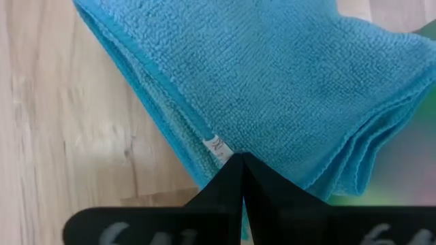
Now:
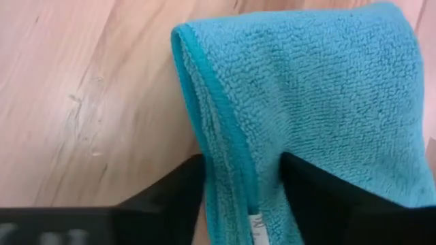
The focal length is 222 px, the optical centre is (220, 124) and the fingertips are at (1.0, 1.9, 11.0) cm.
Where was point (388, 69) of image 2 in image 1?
out of view
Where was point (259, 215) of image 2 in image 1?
[216, 138]
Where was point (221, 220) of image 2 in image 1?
[190, 153]
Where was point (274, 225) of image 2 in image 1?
[233, 141]
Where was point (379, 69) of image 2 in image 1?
out of view
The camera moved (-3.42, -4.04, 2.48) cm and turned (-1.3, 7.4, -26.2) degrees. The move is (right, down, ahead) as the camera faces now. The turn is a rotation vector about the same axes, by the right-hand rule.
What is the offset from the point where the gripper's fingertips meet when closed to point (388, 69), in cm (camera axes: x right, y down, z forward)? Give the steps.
Match in image 1: out of view, so can't triangulate
Depth ≈ 10.2 cm
Right of the camera ≈ 7.9 cm
Down from the camera ≈ -2.6 cm
From the fingertips = (right, down, depth) - fingertips = (7.9, -2.6, 10.2) - (1.0, 1.9, 11.0) = (6.9, -4.5, -0.8) cm
Is that point where the fingertips would close? no
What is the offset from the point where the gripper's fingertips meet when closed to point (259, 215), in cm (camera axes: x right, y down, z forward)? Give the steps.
Match in image 1: (216, 138)
Lens distortion: small
Without the rotation = (216, 138) rotated by (1.3, -7.4, 26.2) degrees = (183, 124)
Disparity in y = 124 - 215 = -91 px
Pixels from centre = 124 - 124 = 0 px
Depth = (focal length · move down - pixels from centre · move ahead) / disparity = (222 · (-4.04) - 0 · 2.48) / (-91) = (-896.88 - 0) / (-91) = -896.88 / (-91) = 9.9 cm
Right of the camera = (x - centre x) · depth / focal length = (259 - 220) · 9.9 / 222 = 1.7 cm
Down from the camera = (y - centre y) · depth / focal length = (215 - 124) · 9.9 / 222 = 4.1 cm
From the fingertips = (right, down, depth) - fingertips = (1.7, 4.1, 9.9) - (1.0, 1.9, 11.0) = (0.7, 2.2, -1.1) cm
Is that point where the fingertips would close? maybe
